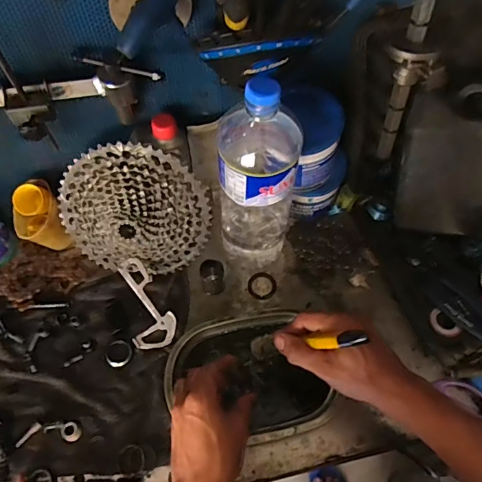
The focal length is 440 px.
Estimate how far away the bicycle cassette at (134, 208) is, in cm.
57.0
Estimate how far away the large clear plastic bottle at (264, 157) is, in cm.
52.8
